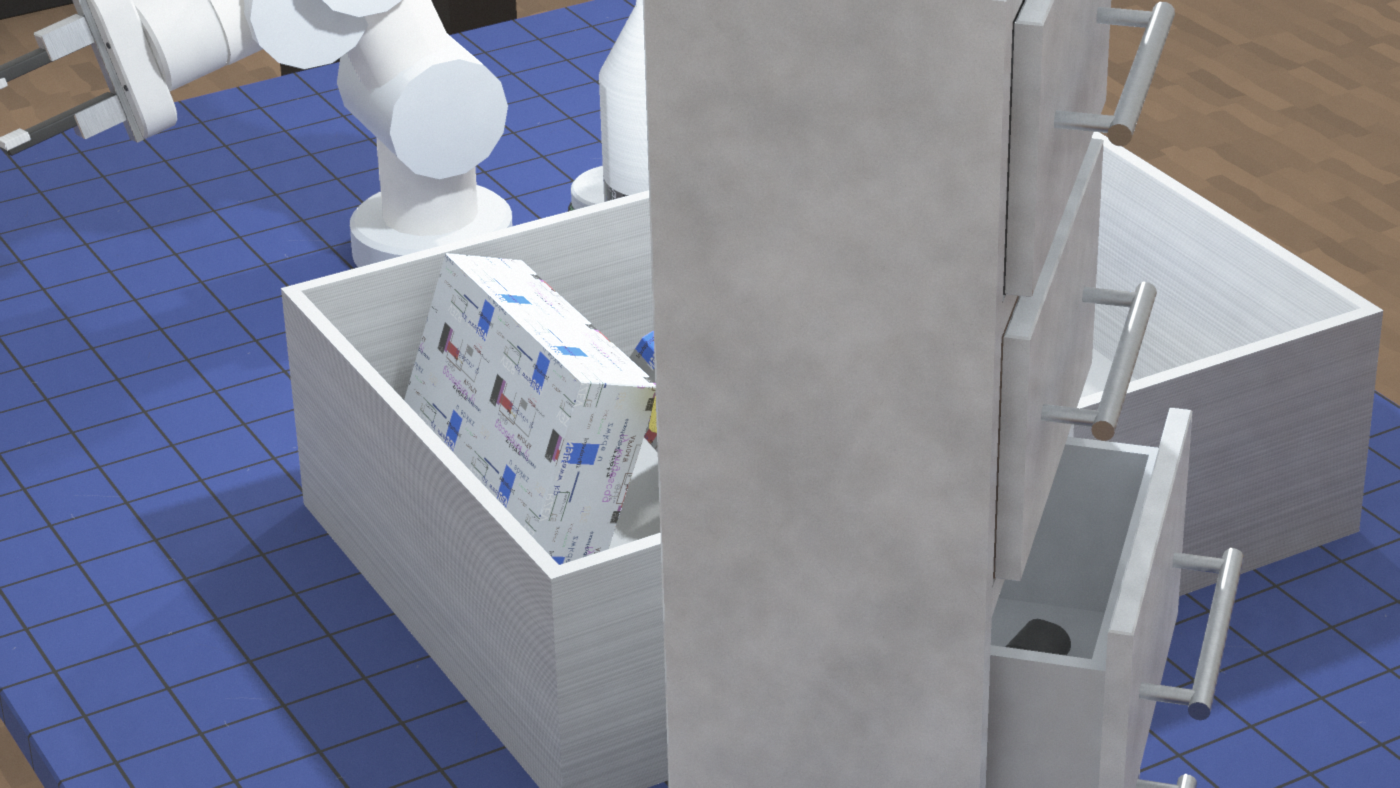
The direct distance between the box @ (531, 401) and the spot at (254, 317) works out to 0.47 m.
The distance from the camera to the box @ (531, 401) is 1.89 m.
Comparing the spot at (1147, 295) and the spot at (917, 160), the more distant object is the spot at (1147, 295).
